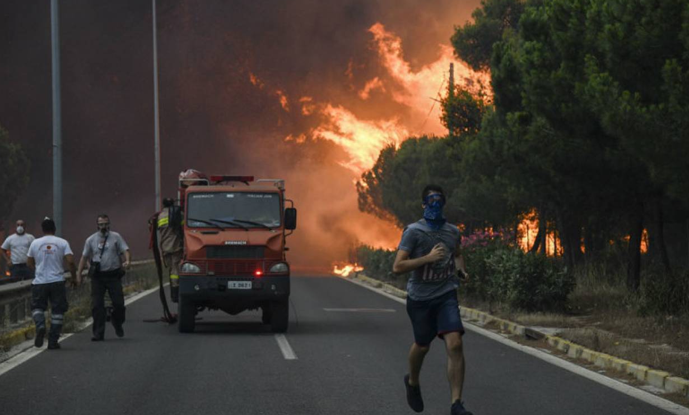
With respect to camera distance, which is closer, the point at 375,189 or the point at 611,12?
the point at 611,12

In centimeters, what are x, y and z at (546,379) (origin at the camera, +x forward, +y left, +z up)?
(1178, -229, -195)

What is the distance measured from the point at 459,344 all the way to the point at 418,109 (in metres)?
49.3

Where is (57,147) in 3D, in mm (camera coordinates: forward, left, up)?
(22888, 6316, 1327)

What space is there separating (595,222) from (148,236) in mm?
53560

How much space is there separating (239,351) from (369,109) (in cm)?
4638

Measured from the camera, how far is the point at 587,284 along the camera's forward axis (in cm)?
2341

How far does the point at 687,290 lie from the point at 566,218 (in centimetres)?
1117

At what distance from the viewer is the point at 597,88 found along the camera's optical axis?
15862 millimetres

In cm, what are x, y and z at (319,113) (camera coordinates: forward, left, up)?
(6563, 161, 593)

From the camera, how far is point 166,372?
1232 cm

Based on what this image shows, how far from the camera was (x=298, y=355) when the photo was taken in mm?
14038

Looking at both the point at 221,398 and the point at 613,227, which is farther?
the point at 613,227

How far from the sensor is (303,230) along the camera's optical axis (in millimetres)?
78497

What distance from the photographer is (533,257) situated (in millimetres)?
19673

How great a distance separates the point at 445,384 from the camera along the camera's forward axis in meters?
11.3

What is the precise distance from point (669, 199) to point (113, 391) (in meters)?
13.6

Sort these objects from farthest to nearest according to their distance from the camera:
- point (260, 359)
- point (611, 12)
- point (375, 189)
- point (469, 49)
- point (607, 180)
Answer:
point (375, 189), point (469, 49), point (607, 180), point (611, 12), point (260, 359)

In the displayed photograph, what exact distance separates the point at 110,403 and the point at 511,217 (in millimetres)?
24263

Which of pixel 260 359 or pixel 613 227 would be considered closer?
pixel 260 359

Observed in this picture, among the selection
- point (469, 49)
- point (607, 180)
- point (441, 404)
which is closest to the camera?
point (441, 404)

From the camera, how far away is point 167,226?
1825 centimetres

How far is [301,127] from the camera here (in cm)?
7100
